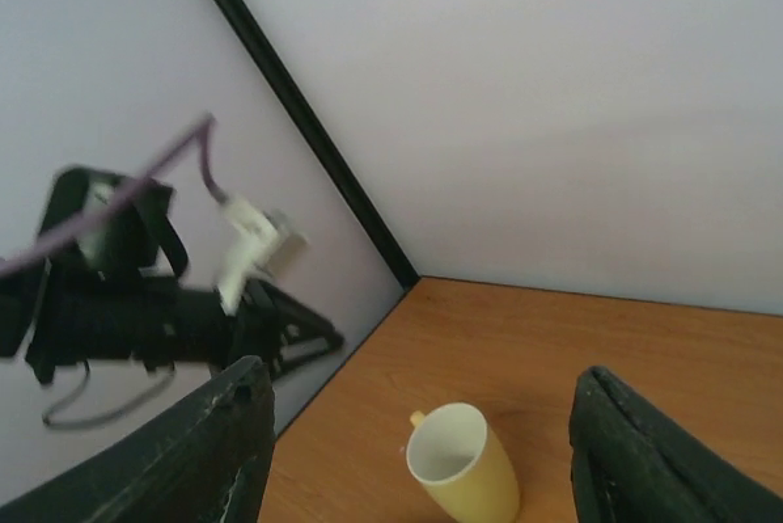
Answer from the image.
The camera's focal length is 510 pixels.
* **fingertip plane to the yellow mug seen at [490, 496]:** 8.2 in
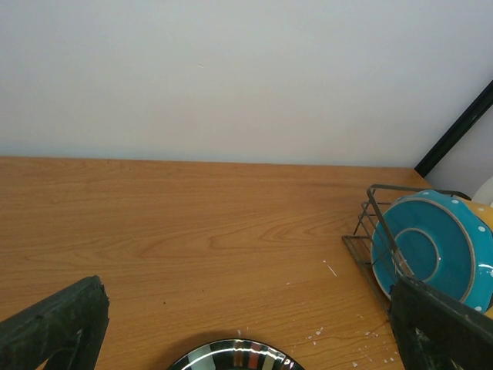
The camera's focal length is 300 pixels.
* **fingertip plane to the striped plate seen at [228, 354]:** 6.2 in
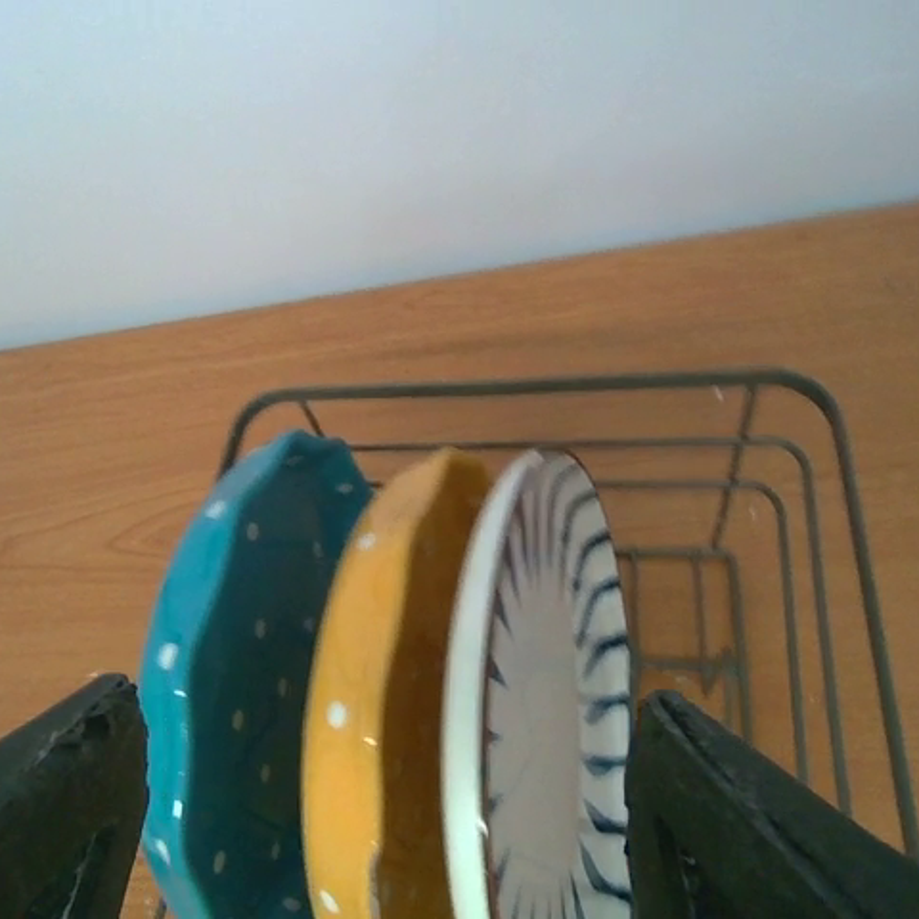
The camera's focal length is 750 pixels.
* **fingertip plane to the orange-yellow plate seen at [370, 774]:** 2.3 in
